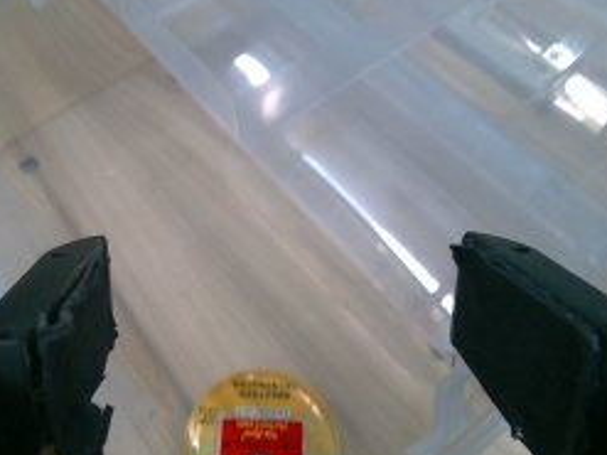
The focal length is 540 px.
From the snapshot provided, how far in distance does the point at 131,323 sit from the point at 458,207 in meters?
0.196

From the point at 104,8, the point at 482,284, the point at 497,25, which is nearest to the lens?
the point at 482,284

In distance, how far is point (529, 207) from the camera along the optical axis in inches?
12.50

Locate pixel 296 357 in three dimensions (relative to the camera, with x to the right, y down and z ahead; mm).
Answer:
(-5, 67, 276)

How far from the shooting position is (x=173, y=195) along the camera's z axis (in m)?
0.324

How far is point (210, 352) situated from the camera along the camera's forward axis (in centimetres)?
27.7

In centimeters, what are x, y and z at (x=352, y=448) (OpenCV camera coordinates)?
(2.2, 10.4, 25.5)

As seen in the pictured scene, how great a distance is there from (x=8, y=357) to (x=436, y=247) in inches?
10.54

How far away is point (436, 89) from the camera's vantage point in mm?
360

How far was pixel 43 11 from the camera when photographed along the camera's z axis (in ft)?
0.982

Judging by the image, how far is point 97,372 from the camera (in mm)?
83

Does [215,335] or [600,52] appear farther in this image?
[600,52]

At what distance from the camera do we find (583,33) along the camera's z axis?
1.261 feet

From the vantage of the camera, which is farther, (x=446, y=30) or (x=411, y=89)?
(x=446, y=30)

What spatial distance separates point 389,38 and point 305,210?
0.505 ft

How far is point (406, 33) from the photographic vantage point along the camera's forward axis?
38.5cm

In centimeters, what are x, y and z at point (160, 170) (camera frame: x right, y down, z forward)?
(-9.2, -3.6, 33.4)

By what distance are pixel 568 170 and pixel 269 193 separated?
0.177m

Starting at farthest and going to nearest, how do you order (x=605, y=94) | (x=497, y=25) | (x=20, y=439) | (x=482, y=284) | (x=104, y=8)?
(x=497, y=25) → (x=605, y=94) → (x=104, y=8) → (x=482, y=284) → (x=20, y=439)

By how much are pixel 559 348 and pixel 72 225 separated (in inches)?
11.69

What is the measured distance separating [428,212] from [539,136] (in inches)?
3.59

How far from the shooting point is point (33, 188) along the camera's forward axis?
327mm

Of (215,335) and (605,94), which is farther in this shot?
(605,94)
